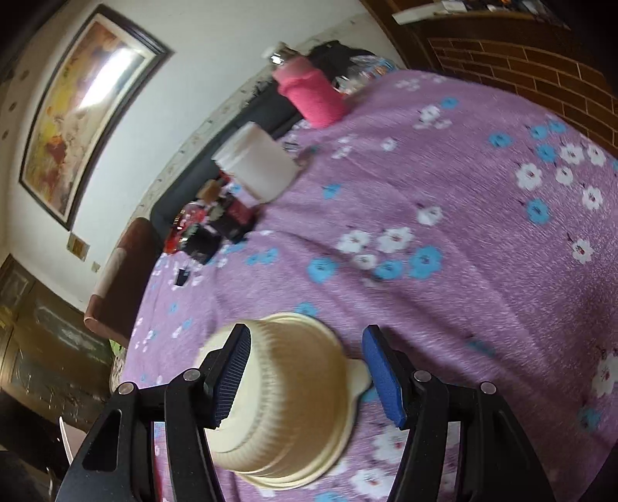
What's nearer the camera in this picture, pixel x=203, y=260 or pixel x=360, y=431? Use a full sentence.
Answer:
In the comparison between pixel x=203, y=260 and pixel x=360, y=431, the closer to the camera is pixel x=360, y=431.
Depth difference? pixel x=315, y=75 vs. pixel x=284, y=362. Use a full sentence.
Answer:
The depth of pixel x=315, y=75 exceeds that of pixel x=284, y=362 by 17.7cm.
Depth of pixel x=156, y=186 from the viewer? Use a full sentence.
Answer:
Pixel x=156, y=186 lies at roughly 150.1cm from the camera.
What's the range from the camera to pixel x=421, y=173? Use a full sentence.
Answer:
The camera is separated from pixel x=421, y=173 by 18.5cm.
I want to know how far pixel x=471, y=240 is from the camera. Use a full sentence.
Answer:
The depth at pixel x=471, y=240 is 13.1cm.
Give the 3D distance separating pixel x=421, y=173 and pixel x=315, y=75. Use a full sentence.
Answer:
The distance of pixel x=421, y=173 from pixel x=315, y=75 is about 28.1cm.
